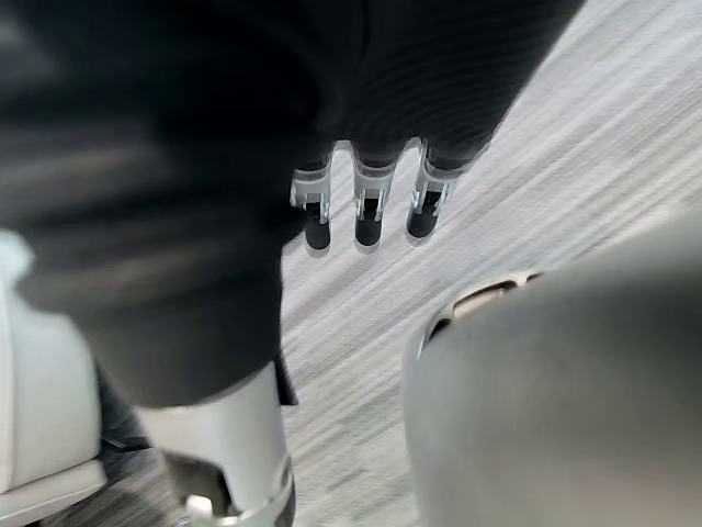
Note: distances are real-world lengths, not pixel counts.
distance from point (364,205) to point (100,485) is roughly 89.1 cm
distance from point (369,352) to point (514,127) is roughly 48.4 cm
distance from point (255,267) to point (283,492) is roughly 5.6 cm
